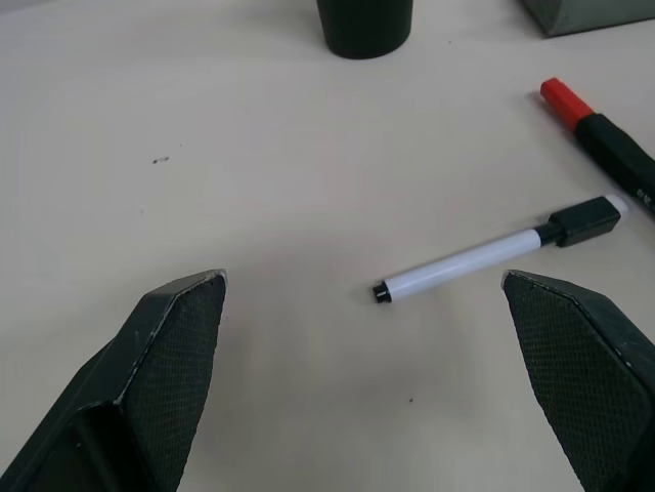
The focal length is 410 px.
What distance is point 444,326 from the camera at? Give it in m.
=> 0.151 m or so.
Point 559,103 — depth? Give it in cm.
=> It's roughly 20.7 cm from the lens.
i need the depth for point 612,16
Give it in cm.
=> I'd say 24.2 cm.
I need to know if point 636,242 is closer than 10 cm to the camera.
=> Nope.
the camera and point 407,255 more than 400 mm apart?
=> Nope.
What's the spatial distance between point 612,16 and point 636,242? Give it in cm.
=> Looks like 16.3 cm.
